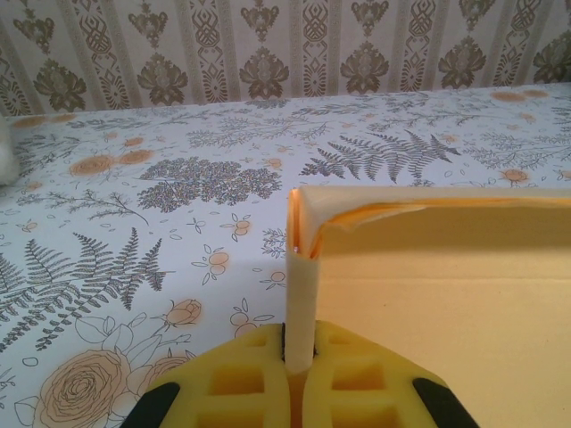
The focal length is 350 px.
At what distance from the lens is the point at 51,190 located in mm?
305

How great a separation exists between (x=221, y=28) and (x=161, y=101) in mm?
133

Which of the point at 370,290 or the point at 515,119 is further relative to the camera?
the point at 515,119

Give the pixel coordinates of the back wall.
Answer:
[446,207]

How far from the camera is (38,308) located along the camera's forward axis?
0.201 meters

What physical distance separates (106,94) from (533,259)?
1.759ft

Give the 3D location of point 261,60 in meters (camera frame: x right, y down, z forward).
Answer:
(-0.037, -0.211, 0.474)

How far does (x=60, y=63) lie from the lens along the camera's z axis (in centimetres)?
45.9

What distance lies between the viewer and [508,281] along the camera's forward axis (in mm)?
120

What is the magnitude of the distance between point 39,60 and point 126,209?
33.3 centimetres

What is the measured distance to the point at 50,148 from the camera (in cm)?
37.4

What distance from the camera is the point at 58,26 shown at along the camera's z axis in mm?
434

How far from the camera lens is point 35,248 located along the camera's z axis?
244 millimetres

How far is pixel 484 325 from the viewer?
121mm

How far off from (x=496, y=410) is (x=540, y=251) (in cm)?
5.8

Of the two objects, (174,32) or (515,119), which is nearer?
(515,119)

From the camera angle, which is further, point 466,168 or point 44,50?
point 44,50

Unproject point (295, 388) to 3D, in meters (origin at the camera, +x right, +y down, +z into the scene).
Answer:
(0.001, 0.034, 0.067)
